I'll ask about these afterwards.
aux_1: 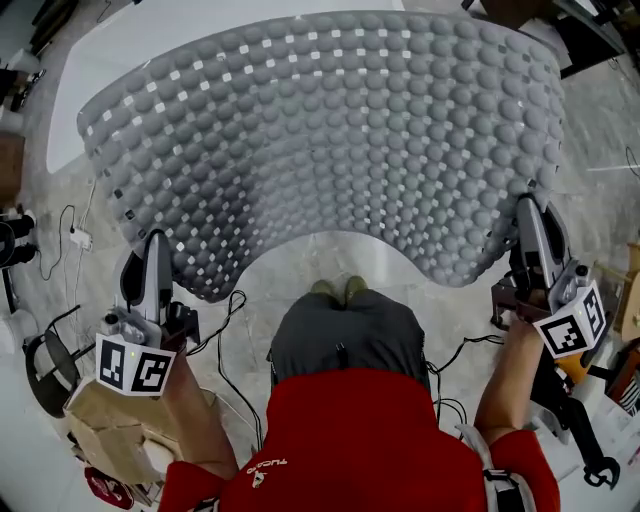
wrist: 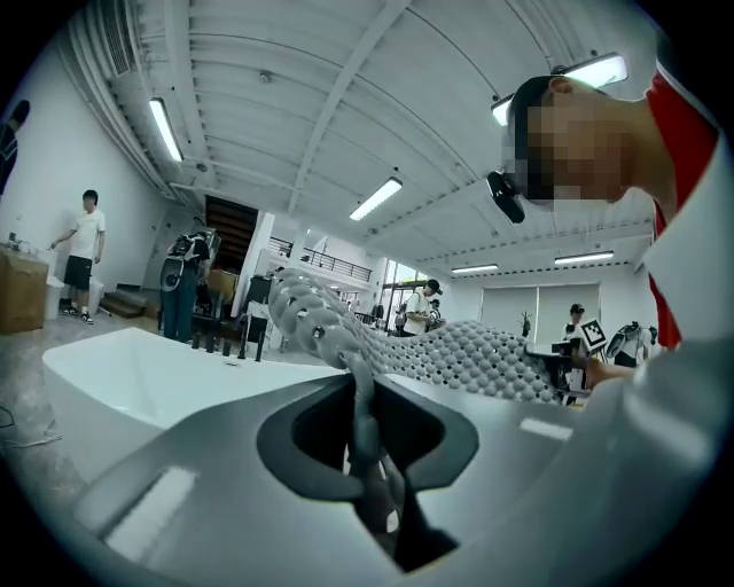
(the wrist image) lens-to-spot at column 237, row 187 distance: 9.2 feet
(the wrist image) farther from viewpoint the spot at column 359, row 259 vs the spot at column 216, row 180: The spot at column 359, row 259
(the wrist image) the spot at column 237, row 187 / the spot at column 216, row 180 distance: 1.7 feet
